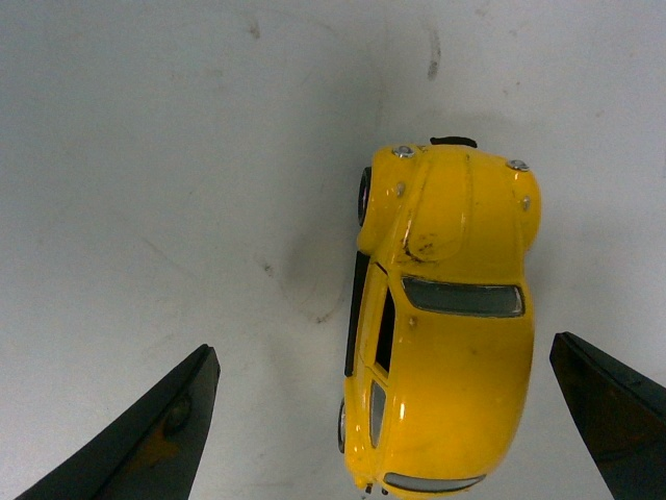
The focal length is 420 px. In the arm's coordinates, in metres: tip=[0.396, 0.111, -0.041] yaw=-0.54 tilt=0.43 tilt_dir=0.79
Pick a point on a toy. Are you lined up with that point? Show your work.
Toy: pixel (438, 365)
Spot straight below the gripper: (365, 348)
Error right in the picture ≈ 0.012 m
Error up in the picture ≈ 0.001 m
Picture right, in the arm's axes = (cos(yaw), sin(yaw)) = (cos(-0.54), sin(-0.54)) = (0.858, -0.514)
Picture up, in the arm's axes = (-sin(yaw), cos(yaw)) = (0.514, 0.858)
Move = error right · picture right + error up · picture up = 0.012 · (0.858, -0.514) + 0.001 · (0.514, 0.858) = (0.011, -0.005) m
Goal = tip + move = (0.396, 0.111) + (0.011, -0.005) = (0.407, 0.106) m
Distance to move = √(0.011² + (-0.005)²) = 0.012 m
Lined up (within 0.02 m)? 0.012 < 0.02, so yes
